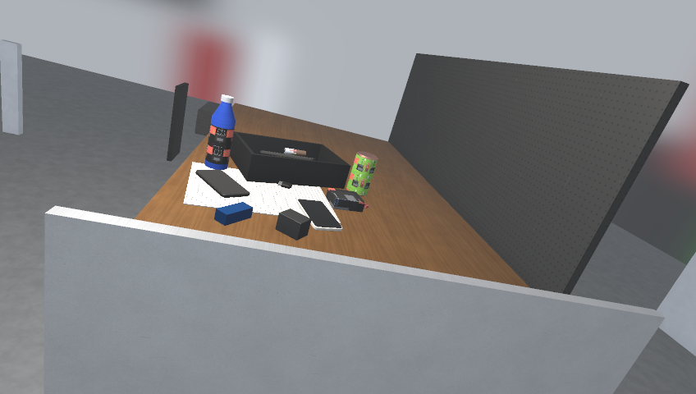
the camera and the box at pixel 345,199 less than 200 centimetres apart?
Yes
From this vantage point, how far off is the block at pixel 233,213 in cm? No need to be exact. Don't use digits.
Seventy-five centimetres
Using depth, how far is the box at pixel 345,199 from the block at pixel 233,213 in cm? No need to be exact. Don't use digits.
Thirty-two centimetres
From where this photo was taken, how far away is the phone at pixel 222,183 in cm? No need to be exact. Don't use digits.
Ninety-one centimetres
